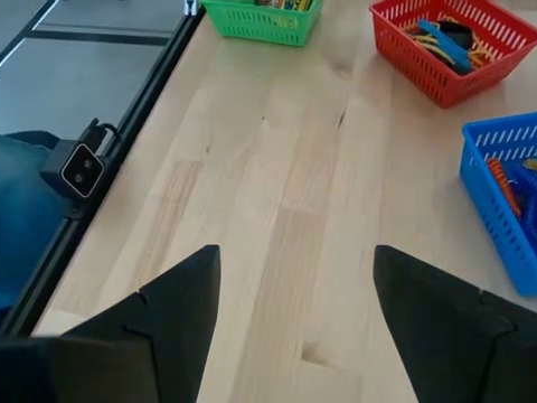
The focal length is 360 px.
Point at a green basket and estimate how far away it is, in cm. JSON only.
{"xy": [243, 20], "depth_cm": 47.4}
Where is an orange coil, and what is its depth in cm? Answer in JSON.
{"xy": [495, 163], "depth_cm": 30.0}
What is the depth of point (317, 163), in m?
0.38
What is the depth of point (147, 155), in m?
0.41
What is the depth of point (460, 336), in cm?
6.8
